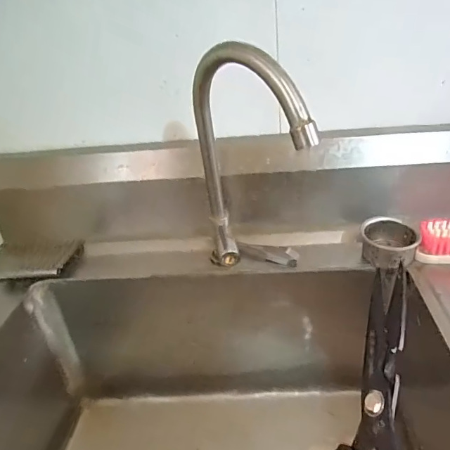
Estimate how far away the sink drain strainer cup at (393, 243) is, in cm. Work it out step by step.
Endpoints: (361, 242), (419, 242)
Physical size ≈ 7.7 cm
Apparent size = 419 - 361 = 58 px
Focal length ≈ 410 px
Depth = focal length * physical size / apparent size = 410 * 7.7 / 58 = 54.4 cm
